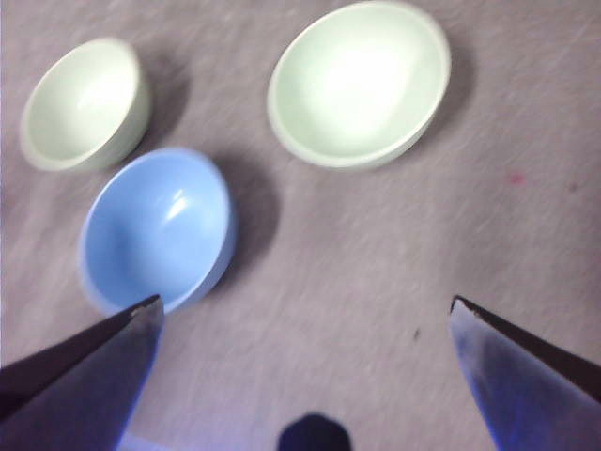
From the hand's current position, the blue bowl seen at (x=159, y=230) is to the left.
The remaining forward travel before the fingers are even with the blue bowl is 256 mm.
